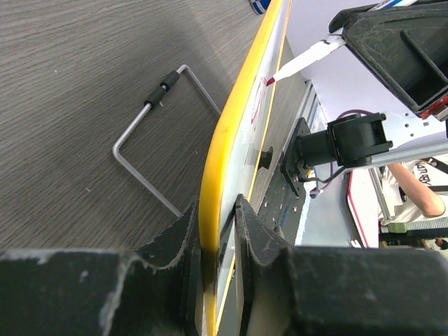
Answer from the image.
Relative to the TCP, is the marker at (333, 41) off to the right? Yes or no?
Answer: Yes.
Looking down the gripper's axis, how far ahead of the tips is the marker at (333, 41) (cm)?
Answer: Still 8.9 cm.
